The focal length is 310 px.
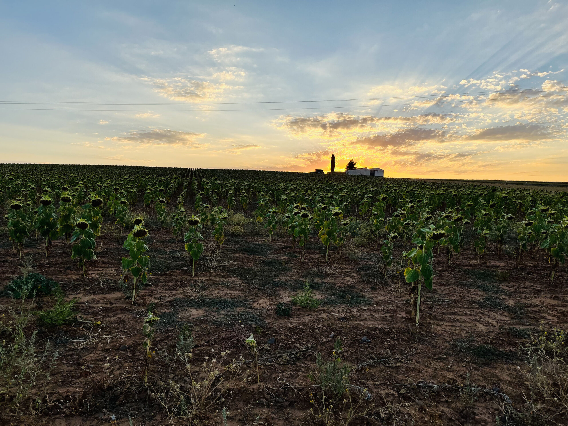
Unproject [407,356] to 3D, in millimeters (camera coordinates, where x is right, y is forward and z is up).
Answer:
(1641, 4121, -1909)

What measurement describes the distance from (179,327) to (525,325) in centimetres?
557

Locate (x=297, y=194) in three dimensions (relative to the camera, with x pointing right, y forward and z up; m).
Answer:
(0.86, 19.84, 1.19)

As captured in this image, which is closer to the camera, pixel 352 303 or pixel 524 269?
pixel 352 303

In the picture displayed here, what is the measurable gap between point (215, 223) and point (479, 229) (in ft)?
30.2

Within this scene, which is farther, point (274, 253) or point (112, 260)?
point (274, 253)

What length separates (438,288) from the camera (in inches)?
269

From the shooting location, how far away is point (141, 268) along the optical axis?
17.4ft

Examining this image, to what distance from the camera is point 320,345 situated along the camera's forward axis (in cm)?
428

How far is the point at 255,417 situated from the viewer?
3.06 m

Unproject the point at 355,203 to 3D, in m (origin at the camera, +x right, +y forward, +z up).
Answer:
(4.90, 21.38, 0.63)

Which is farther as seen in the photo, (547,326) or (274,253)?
(274,253)

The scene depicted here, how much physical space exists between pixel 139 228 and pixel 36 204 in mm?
15542

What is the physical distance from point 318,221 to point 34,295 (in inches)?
279

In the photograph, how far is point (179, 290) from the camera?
605 centimetres

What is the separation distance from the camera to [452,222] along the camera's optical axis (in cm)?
774

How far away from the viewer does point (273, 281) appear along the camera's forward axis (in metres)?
6.77

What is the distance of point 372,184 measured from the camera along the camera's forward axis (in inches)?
1473

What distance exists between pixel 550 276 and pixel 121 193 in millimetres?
16045

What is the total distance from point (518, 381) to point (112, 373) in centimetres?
474

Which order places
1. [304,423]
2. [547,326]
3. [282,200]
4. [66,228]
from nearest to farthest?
[304,423] → [547,326] → [66,228] → [282,200]

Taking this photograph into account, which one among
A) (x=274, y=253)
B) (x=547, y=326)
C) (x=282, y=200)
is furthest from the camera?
(x=282, y=200)

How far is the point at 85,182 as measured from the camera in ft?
82.5
